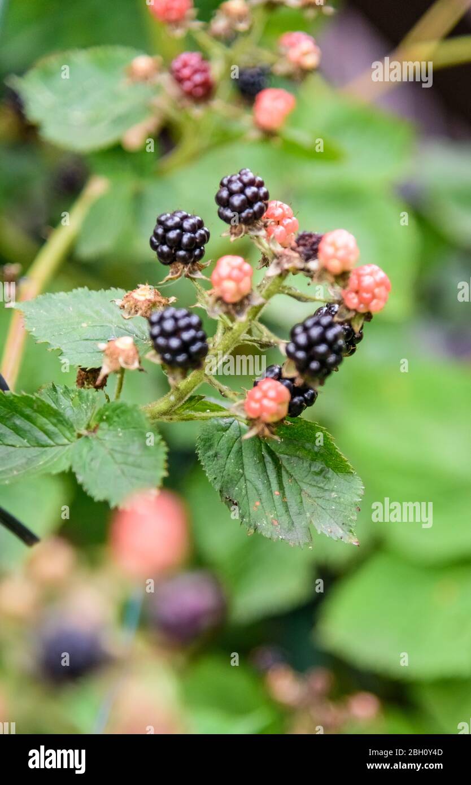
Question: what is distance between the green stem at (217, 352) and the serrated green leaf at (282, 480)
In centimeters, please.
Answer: About 4.7 centimeters

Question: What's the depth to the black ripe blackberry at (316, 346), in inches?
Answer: About 12.9 inches

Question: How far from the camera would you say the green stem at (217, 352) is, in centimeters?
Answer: About 34.6 centimeters

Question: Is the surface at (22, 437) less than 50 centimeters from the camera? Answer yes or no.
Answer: Yes

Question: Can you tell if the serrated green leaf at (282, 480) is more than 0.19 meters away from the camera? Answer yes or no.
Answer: Yes

